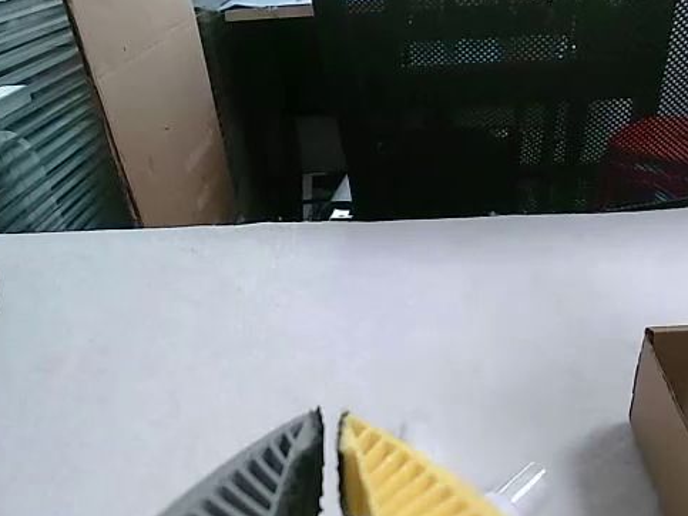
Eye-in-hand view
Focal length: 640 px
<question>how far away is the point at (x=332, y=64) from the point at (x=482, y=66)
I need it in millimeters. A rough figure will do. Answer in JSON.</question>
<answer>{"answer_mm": 179}</answer>
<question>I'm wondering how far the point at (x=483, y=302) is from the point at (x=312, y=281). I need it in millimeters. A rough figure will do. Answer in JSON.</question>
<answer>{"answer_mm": 127}</answer>
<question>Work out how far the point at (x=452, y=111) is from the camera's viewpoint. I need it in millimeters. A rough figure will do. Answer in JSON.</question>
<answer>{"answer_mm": 802}</answer>
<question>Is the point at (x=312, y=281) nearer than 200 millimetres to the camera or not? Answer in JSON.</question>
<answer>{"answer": false}</answer>
